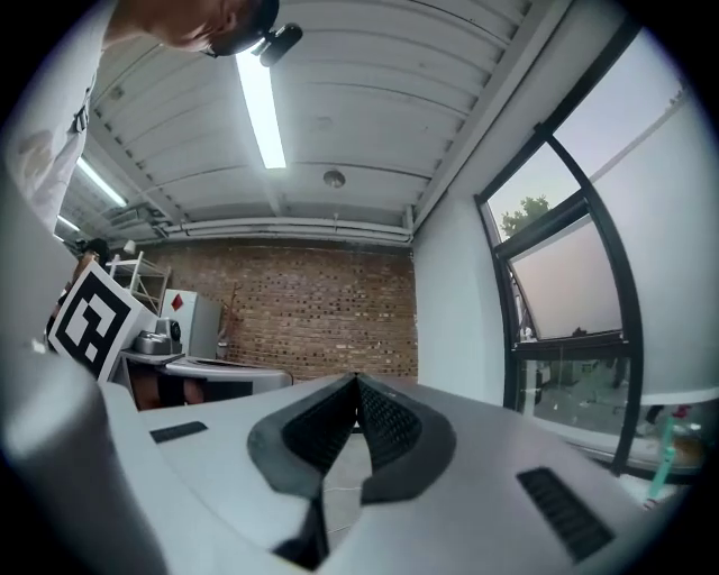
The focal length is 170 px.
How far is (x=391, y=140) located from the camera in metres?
1.258

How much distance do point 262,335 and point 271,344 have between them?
0.541 feet

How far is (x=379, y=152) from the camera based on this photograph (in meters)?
1.387

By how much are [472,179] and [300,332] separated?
249.3 cm

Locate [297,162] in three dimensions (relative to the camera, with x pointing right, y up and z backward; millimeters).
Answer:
(-642, 1341, -1489)

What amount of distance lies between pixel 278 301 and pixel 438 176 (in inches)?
92.80

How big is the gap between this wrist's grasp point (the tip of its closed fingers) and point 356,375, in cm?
0.7

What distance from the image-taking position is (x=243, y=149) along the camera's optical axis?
4.038 ft

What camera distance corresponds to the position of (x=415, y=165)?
1496 millimetres

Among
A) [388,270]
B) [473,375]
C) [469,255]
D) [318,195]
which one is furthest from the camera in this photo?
[388,270]

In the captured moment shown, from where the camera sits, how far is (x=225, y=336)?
1.503m

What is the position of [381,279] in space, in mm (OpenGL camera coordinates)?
(314, 143, -2291)

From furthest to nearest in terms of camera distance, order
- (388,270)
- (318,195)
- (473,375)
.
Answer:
(388,270) → (318,195) → (473,375)

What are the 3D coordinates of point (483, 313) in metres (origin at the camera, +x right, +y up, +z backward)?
(0.942, -0.183, -1.106)

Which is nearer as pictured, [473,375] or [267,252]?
[473,375]

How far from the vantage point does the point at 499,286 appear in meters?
1.172

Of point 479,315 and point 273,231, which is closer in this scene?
point 479,315

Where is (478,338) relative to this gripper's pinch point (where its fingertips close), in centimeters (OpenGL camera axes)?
(90.8, -31.6, -99.6)

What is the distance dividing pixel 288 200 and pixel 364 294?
163.8 cm

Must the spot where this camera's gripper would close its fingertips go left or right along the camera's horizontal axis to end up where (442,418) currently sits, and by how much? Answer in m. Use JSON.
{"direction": "right", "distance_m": 0.041}

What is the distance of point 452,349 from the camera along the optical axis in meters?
1.402

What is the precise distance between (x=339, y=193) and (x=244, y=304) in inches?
74.43

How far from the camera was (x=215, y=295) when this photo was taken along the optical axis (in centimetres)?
197.3

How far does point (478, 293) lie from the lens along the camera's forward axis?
1150mm

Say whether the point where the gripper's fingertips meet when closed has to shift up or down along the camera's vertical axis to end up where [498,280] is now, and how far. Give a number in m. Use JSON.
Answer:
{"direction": "up", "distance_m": 0.132}

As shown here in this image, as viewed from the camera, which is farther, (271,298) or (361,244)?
(361,244)

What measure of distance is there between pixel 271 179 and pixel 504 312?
263.5 centimetres
